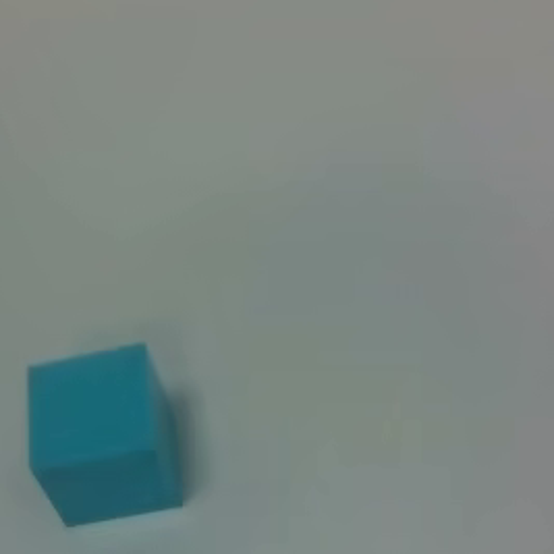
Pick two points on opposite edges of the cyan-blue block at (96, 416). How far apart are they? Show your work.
Actual size ~ 5.2 cm
Opposite edges: (86, 355), (115, 517)
Size in pixels = sqrt((115 - 86)**2 + (517 - 355)**2) = 165 px
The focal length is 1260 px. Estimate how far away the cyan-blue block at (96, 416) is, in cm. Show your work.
Distance = focal length * actual size / size in pixels = 1260 * 5.2 / 165 = 39.7 cm
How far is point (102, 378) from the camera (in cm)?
37.6
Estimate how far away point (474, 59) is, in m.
0.48
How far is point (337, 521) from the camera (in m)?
0.38
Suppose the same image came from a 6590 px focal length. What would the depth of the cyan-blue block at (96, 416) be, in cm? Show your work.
Distance = focal length * actual size / size in pixels = 6590 * 5.2 / 165 = 207.7 cm
